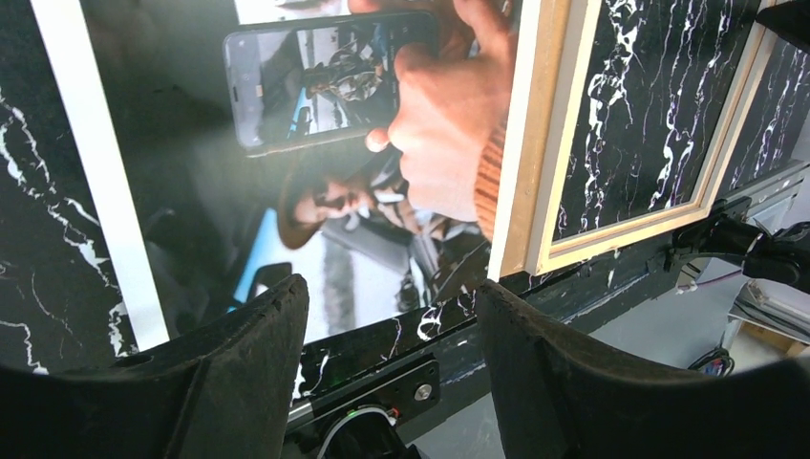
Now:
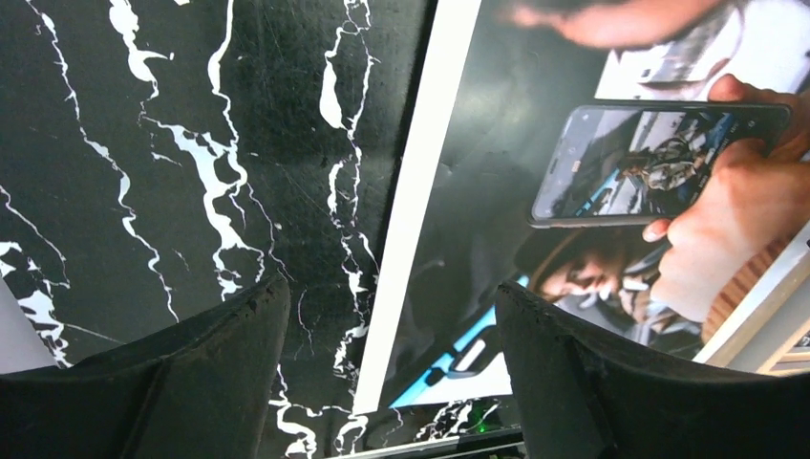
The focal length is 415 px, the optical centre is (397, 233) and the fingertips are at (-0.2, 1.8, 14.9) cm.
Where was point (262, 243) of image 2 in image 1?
out of view
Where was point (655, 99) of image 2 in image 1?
[301, 18]
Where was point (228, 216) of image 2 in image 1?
out of view
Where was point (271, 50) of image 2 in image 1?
out of view
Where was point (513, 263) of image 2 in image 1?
[250, 198]
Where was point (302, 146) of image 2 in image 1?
out of view
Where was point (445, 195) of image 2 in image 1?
[135, 140]
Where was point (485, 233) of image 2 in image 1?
[203, 173]
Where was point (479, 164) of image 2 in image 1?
[154, 103]
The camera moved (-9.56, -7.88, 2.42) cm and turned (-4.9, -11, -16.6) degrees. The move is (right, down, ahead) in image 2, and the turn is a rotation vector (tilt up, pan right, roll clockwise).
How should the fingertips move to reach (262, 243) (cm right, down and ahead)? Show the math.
Match in image 1: out of view, so can't triangulate
Depth ≈ 20.1 cm
Right of the camera = (x - centre x) * depth / focal length = (262 - 397) * 20.1 / 415 = -6.5 cm
Down from the camera = (y - centre y) * depth / focal length = (243 - 233) * 20.1 / 415 = 0.5 cm
From the fingertips = (right, down, depth) - fingertips = (-6.5, 0.5, 20.1) - (-0.2, 1.8, 14.9) = (-6.3, -1.3, 5.2) cm
Between the fingers? no
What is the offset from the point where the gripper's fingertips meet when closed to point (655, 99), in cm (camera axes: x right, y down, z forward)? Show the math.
Match in image 1: (301, 18)
Lens distortion: small
Without the rotation = (301, 18) rotated by (4.9, 11, 16.6) degrees = (451, -34)
Disparity in x = 451 - 655 = -204 px
Pixels from centre = 451 - 397 = 54 px
Depth = (focal length * move right - pixels from centre * move ahead) / disparity = (415 * (-9.56) - 54 * 2.42) / (-204) = (-3967.4 - 130.68) / (-204) = -4098.08 / (-204) = 20.1 cm
Right of the camera ≈ 12.7 cm
Down from the camera ≈ -6.6 cm
From the fingertips = (right, down, depth) - fingertips = (12.7, -6.6, 20.1) - (-0.2, 1.8, 14.9) = (12.9, -8.4, 5.2) cm
Between the fingers? no
